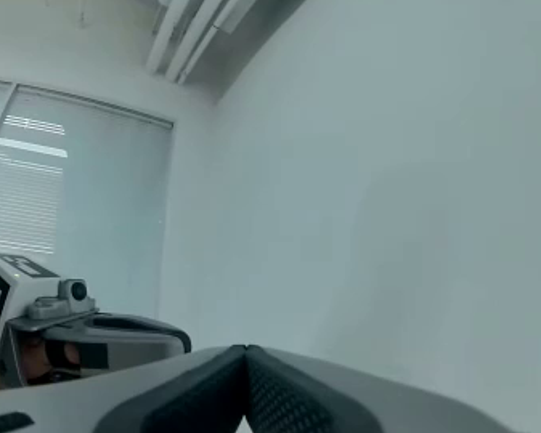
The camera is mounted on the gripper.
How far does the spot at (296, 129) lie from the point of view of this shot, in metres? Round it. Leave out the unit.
0.91

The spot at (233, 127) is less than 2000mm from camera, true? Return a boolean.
true

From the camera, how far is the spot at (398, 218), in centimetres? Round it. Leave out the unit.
56

